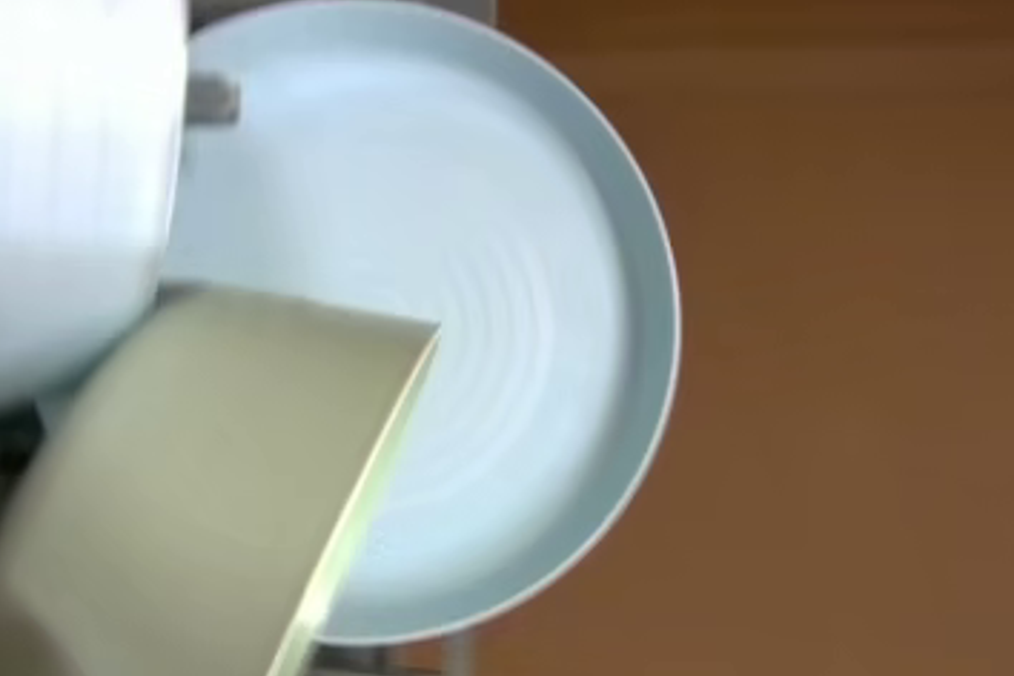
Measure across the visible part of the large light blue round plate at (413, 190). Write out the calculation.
True span ≈ 18.3 cm
Opposite edges: (304, 1), (558, 578)
Span in the image = √((558 - 304)² + (578 - 1)²) = 630 px
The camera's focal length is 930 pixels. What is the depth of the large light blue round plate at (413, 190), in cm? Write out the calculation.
Depth = focal length × true span / span in the image = 930 × 18.3 / 630 = 27.0 cm
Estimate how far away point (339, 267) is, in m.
0.292
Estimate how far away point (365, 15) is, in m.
0.271
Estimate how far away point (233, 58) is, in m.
0.267
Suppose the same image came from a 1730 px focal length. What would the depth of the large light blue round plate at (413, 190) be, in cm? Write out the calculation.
Depth = focal length × true span / span in the image = 1730 × 18.3 / 630 = 50.3 cm
